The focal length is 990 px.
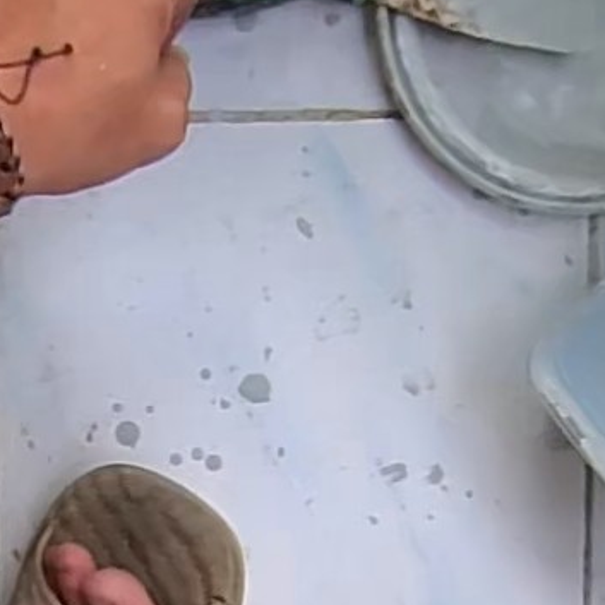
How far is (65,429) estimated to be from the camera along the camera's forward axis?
18.91 inches

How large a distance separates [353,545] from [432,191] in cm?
17.3

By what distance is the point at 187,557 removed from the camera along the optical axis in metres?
0.437

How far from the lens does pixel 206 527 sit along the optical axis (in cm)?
43.1

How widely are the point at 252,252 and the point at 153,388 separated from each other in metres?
0.081

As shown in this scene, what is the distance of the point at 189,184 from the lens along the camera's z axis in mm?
465

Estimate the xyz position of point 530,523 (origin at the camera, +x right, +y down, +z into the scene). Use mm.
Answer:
(108, 104, 461)

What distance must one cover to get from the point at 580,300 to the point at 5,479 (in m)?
0.287

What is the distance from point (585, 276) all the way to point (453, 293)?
0.061 m

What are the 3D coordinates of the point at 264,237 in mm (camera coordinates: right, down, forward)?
(-18, -31, 465)

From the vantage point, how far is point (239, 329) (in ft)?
1.541

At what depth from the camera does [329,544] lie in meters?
0.472

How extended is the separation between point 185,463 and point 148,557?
0.162 ft

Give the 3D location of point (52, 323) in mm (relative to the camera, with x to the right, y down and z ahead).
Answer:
(-120, 10, 478)

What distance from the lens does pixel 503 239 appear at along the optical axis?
45.3 centimetres

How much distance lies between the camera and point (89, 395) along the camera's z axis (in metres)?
0.478

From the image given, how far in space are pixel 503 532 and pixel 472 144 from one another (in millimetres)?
182

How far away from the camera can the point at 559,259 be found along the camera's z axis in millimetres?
451
